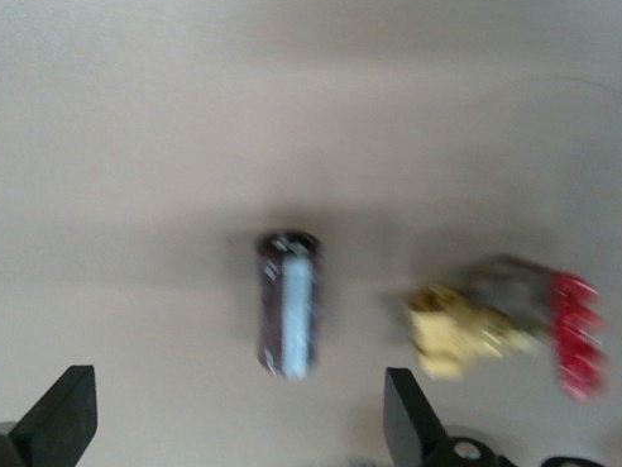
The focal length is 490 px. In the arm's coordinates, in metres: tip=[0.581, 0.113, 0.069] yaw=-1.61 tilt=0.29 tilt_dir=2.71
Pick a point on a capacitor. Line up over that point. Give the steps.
Capacitor: at (290, 301)
Spot straight below the gripper: (261, 305)
Error right in the picture ≈ 0.013 m
Error up in the picture ≈ 0.005 m
Picture right, in the arm's axes = (cos(yaw), sin(yaw)) = (cos(-1.61), sin(-1.61)) = (-0.039, -0.999)
Picture up, in the arm's axes = (-sin(yaw), cos(yaw)) = (0.999, -0.039)
Move = error right · picture right + error up · picture up = 0.013 · (-0.039, -0.999) + 0.005 · (0.999, -0.039) = (0.004, -0.013) m
Goal = tip + move = (0.581, 0.113) + (0.004, -0.013) = (0.585, 0.100) m
Distance to move = √(0.004² + (-0.013)²) = 0.014 m
Lined up before the move (within 0.02 m)? 0.014 < 0.02, so yes
